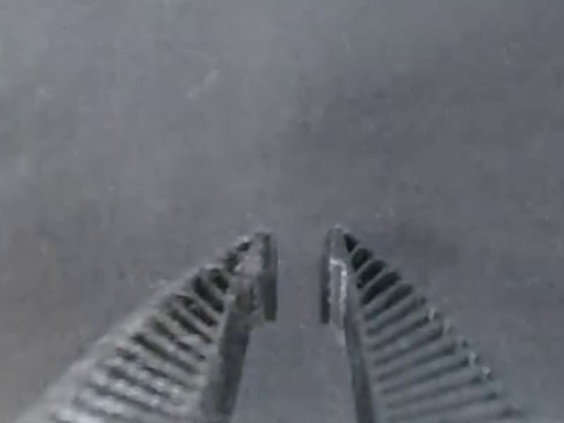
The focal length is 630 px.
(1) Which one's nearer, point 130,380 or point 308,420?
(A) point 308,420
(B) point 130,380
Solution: (B) point 130,380
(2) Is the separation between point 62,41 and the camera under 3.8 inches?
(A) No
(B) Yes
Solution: (A) No
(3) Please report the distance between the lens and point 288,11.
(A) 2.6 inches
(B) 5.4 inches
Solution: (B) 5.4 inches
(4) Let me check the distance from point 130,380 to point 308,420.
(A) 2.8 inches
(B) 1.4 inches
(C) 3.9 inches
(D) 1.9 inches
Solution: (A) 2.8 inches
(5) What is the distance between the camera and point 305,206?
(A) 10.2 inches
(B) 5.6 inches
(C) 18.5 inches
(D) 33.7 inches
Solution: (B) 5.6 inches
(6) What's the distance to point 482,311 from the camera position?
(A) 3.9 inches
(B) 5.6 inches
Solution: (B) 5.6 inches
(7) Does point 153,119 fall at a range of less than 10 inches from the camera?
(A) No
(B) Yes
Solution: (B) Yes
